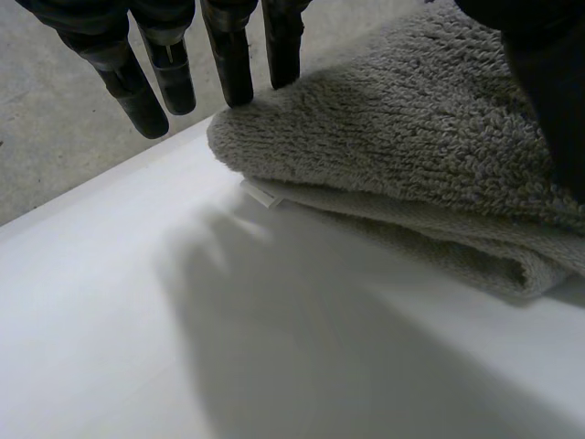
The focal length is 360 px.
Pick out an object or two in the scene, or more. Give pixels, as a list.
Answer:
- towel (411, 137)
- small white tag (260, 194)

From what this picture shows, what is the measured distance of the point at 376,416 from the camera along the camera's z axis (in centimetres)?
16.6
